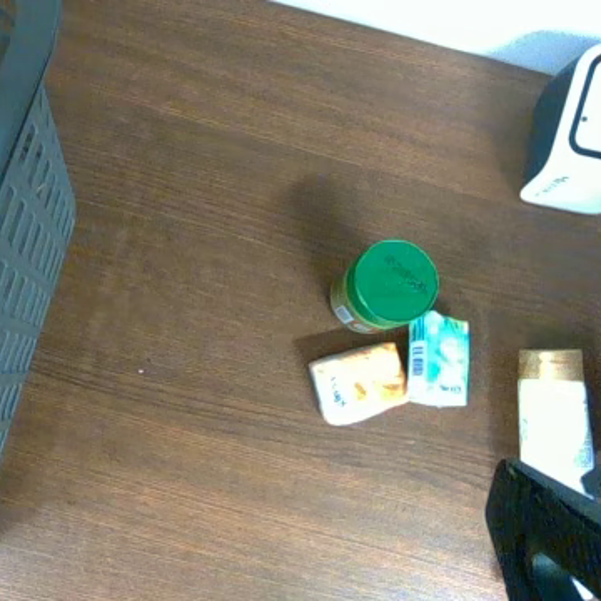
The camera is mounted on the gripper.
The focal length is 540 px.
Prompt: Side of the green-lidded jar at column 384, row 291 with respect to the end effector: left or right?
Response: right

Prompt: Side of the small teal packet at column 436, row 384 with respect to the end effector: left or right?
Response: right

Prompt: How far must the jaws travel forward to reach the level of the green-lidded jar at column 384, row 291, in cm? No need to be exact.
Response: ~31 centimeters

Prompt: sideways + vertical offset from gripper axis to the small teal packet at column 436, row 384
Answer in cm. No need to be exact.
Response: 18 centimeters to the right / 19 centimeters down

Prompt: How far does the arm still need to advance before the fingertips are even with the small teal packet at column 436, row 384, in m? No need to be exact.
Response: ~0.31 meters

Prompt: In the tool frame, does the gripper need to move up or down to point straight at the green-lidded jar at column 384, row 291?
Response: down

